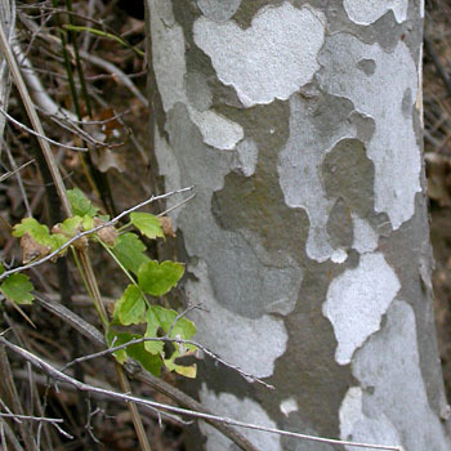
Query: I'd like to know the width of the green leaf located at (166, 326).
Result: 1 inch
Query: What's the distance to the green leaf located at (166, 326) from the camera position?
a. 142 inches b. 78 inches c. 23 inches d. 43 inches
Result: c. 23 inches
